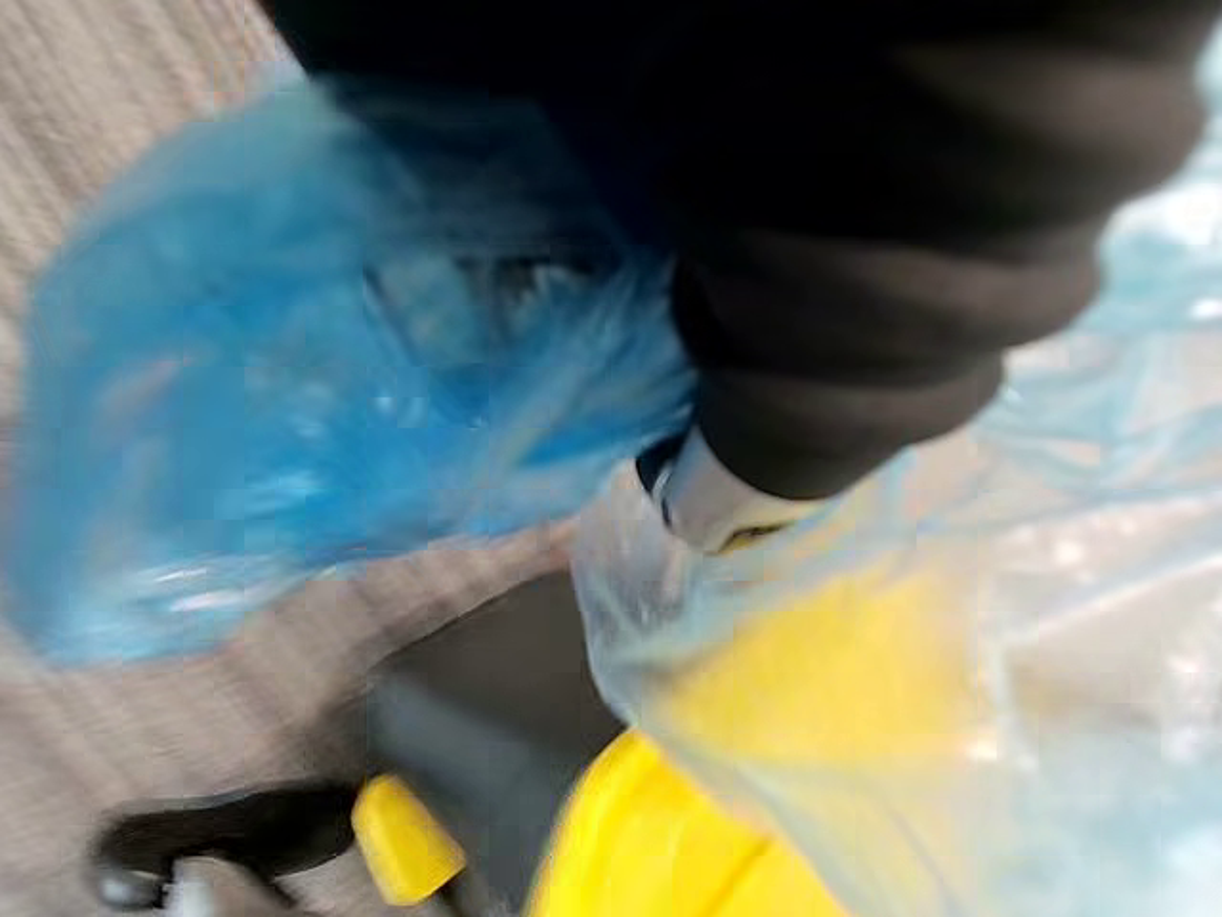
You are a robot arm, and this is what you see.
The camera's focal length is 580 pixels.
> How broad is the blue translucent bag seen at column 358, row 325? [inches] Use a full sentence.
To grasp the blue translucent bag seen at column 358, row 325, the gripper must open about 2.8 inches.
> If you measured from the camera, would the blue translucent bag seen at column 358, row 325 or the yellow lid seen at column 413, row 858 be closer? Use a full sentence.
Between the blue translucent bag seen at column 358, row 325 and the yellow lid seen at column 413, row 858, the one that comes first in depth is the blue translucent bag.
